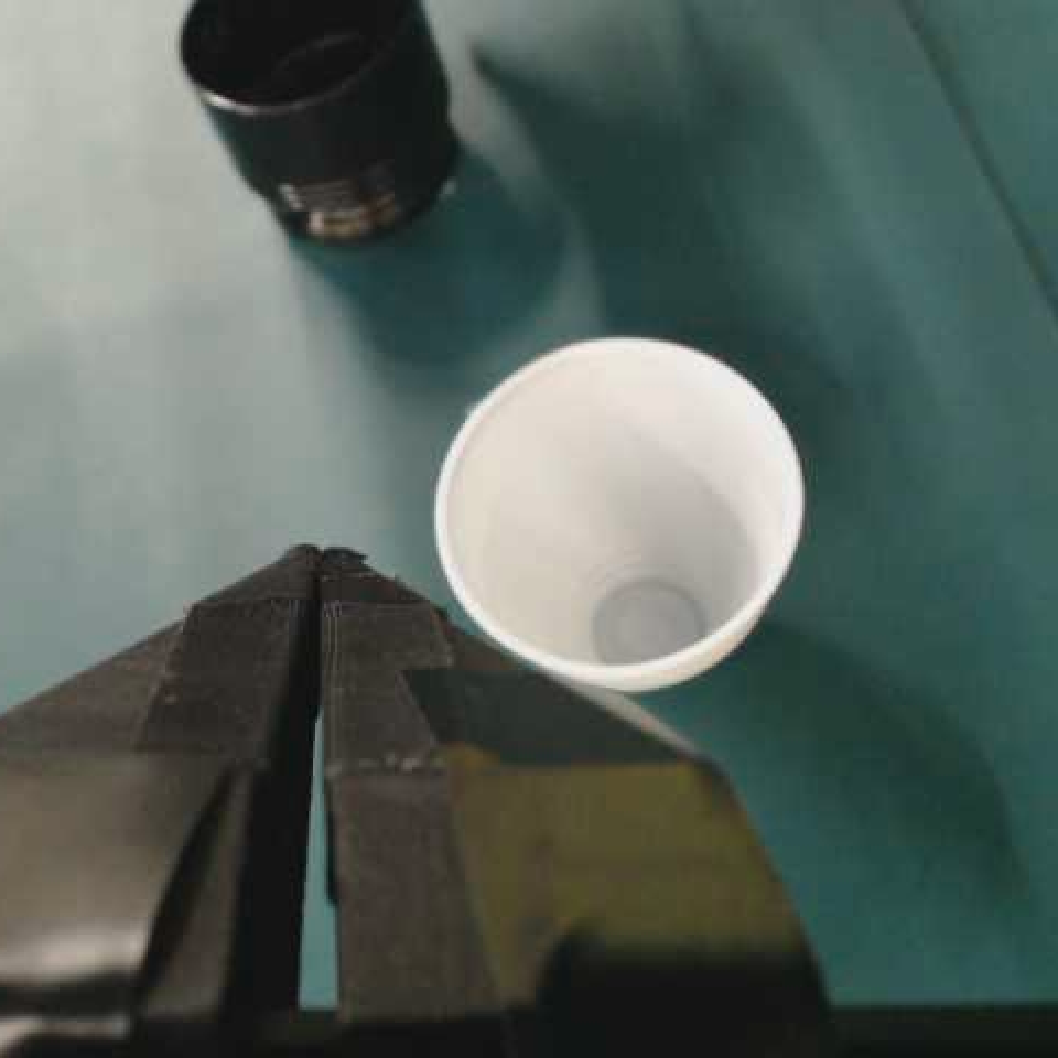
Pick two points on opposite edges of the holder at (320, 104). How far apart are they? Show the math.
True size ≈ 7.2 cm
Edges: (210, 121), (450, 121)
Size in the image = 450 − 210 = 240 px
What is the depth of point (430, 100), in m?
0.392
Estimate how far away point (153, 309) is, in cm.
44.4
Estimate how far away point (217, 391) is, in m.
0.423
